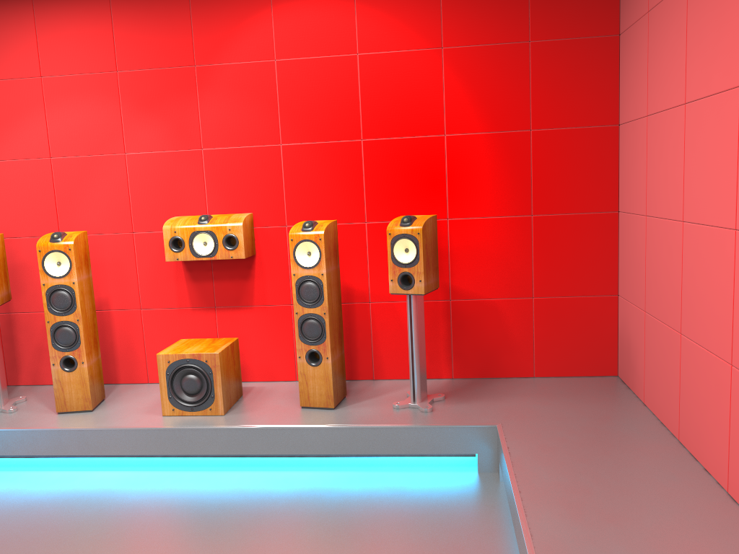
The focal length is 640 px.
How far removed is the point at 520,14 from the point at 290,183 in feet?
5.46

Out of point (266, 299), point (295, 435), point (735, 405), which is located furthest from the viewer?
point (266, 299)

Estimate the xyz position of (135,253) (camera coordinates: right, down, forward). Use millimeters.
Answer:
(-1507, -151, 4117)

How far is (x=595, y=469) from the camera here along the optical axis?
8.80ft

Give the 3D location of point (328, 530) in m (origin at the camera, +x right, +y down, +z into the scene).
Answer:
(-0.18, 1.10, 2.78)

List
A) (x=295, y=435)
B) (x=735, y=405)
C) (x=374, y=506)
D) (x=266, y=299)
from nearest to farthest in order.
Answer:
1. (x=735, y=405)
2. (x=374, y=506)
3. (x=295, y=435)
4. (x=266, y=299)

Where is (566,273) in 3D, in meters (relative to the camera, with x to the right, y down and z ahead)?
(1.18, -0.02, 3.85)

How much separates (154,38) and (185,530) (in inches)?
112

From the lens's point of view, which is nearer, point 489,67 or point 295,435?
point 295,435

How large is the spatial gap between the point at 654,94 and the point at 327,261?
1830 mm

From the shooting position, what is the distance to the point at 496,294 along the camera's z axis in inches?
154

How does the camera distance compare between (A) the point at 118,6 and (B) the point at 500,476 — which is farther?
(A) the point at 118,6

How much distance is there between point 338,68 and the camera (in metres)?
3.82

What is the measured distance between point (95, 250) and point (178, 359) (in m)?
1.13

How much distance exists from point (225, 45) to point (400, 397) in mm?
2350

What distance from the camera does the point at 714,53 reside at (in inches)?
95.2

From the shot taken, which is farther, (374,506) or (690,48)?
(374,506)

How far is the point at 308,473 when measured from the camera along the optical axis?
3.35 m

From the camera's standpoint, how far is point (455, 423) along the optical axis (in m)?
3.26

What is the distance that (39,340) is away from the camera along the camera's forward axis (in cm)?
427

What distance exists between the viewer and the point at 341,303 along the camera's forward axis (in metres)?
4.02

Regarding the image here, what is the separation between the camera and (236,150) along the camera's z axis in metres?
3.95

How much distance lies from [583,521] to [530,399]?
132 cm
